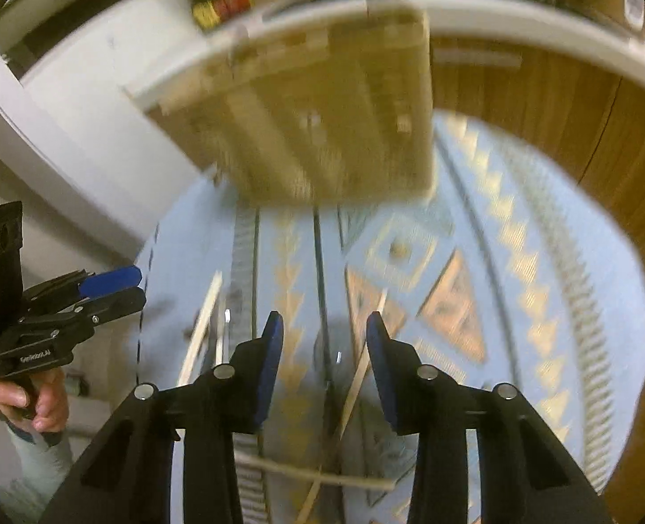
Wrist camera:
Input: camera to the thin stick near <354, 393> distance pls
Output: 0.174 meters
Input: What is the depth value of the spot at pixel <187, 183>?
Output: 0.665 meters
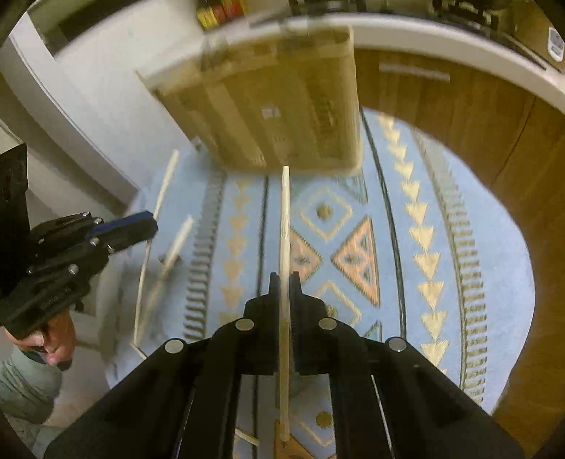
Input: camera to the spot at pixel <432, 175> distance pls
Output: 0.207 meters
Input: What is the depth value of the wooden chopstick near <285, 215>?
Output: 0.137 meters
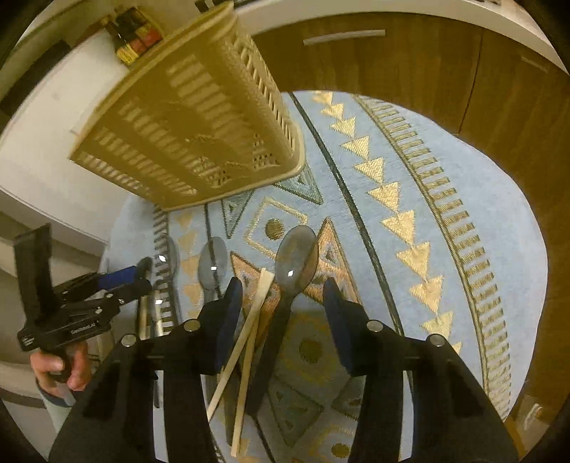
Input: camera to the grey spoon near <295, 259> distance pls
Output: 0.155 meters
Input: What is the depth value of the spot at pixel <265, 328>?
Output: 0.160 meters
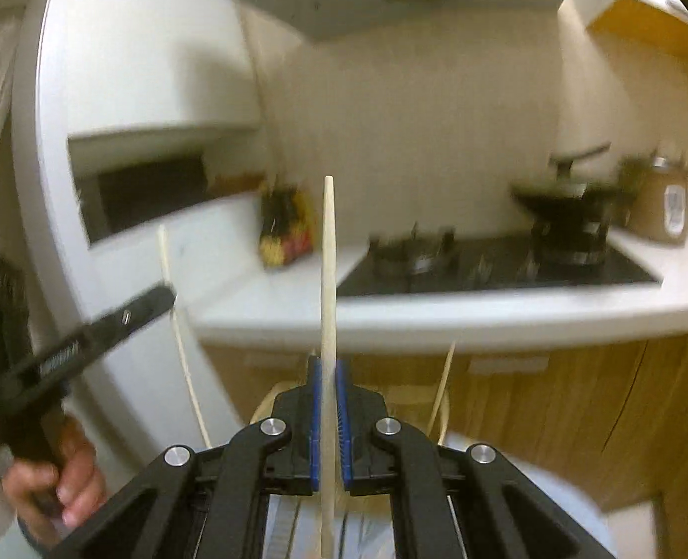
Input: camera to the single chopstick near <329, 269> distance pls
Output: 0.154 meters
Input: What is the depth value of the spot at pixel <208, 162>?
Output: 1.140 meters
